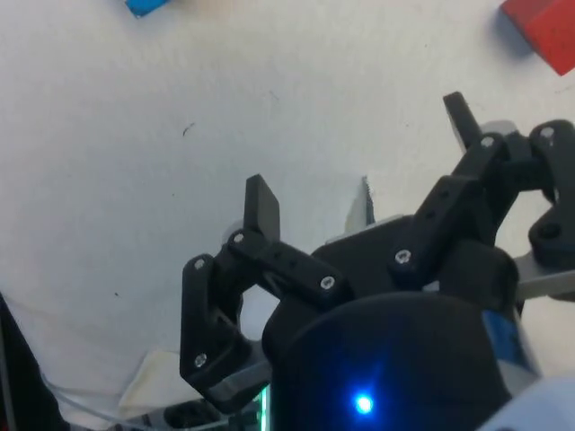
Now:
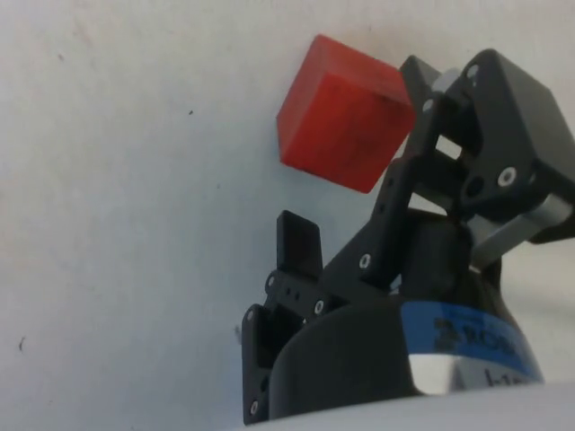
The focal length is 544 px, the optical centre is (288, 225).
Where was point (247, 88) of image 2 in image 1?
out of view
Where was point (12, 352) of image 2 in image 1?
[174, 134]
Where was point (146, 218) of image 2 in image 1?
[358, 52]
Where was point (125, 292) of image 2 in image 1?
[299, 112]
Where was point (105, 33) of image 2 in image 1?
out of view
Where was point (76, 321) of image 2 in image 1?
[245, 124]
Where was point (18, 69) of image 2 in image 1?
out of view
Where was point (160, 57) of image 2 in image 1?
out of view
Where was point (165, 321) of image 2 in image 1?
[312, 152]
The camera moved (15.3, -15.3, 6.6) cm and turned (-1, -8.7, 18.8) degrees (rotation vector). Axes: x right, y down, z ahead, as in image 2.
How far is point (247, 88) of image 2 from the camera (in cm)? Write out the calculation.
Same point in image 1: out of view, so can't triangulate
Depth by eye ≈ 28.8 cm
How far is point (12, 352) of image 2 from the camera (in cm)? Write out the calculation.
Same point in image 1: (174, 134)
Lens distortion: small
With the camera's turn undone = (174, 134) rotated by (1, 8.7, -18.8) degrees = (232, 154)
Shift in x = 232 - 12 = 220 px
Pixels from centre = 232 - 288 = -56 px
Depth = (focal length × move right - pixels from centre × move ahead) / shift = (544 × 15.3 - (-56) × 6.6) / 220 = (8323.2 - (-369.6)) / 220 = 8692.8 / 220 = 39.5 cm
